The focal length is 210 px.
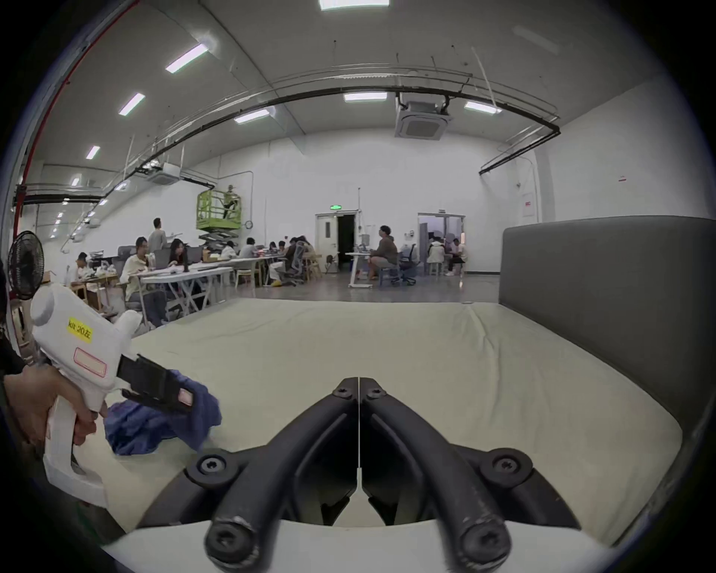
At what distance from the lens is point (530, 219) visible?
5.551 m

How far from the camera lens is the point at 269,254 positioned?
15.313 ft

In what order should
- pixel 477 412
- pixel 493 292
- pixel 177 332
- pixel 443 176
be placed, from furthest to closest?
pixel 443 176 > pixel 493 292 > pixel 177 332 > pixel 477 412

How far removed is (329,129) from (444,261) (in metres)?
6.114

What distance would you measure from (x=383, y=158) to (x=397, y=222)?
2324 mm

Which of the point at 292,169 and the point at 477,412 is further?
the point at 292,169

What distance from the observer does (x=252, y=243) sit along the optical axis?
4711 mm

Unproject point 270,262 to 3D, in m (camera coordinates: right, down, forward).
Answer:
(-2.130, -0.604, 4.896)

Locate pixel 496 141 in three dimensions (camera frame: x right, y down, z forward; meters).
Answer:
(5.272, -5.490, 5.649)

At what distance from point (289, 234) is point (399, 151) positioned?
4812mm

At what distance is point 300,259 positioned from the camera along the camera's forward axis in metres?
4.791

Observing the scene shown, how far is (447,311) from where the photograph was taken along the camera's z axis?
1.133 m

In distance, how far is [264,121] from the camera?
515.1 cm

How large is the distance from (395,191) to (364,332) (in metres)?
6.706

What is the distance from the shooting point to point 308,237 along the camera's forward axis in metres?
7.041

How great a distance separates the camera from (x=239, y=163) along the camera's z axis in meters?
6.671

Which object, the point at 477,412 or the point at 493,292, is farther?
the point at 493,292

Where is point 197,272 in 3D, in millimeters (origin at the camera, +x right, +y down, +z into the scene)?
(-1009, -87, 1086)

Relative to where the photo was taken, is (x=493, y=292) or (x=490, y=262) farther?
(x=490, y=262)

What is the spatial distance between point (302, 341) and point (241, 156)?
909.2 centimetres

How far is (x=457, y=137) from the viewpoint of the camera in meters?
5.868

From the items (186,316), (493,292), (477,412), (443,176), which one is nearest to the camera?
(477,412)

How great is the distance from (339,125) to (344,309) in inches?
292.36
